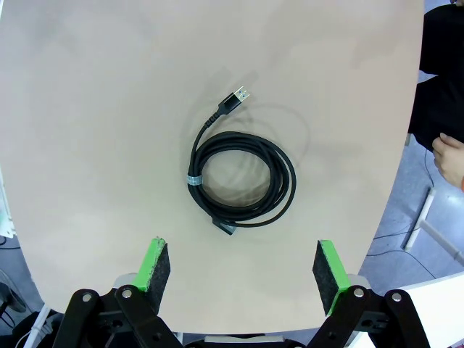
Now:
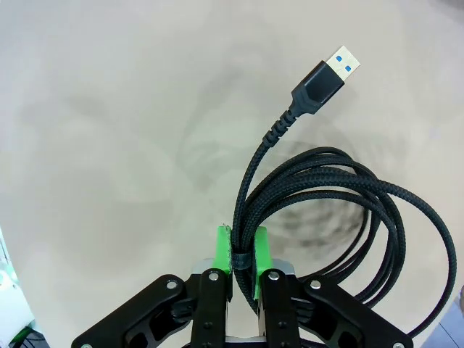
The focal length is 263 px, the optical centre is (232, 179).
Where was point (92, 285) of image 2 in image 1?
[66, 45]
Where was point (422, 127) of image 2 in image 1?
out of view
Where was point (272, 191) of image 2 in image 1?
moved
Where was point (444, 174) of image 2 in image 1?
out of view
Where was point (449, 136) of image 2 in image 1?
out of view
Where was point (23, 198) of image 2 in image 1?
out of view
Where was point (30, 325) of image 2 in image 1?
out of view
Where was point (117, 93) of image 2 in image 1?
out of view
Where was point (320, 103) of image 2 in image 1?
on the gripper
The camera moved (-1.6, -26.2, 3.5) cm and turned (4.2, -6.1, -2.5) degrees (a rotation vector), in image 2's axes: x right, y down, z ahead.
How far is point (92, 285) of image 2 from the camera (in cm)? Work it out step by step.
Same point in image 1: (66, 45)
Lens distortion: too large to triangulate
Estimated depth ~ 23.7 cm
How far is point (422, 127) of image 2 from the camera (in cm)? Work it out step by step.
Same point in image 1: out of view, so can't triangulate
Estimated depth ~ 17.5 cm
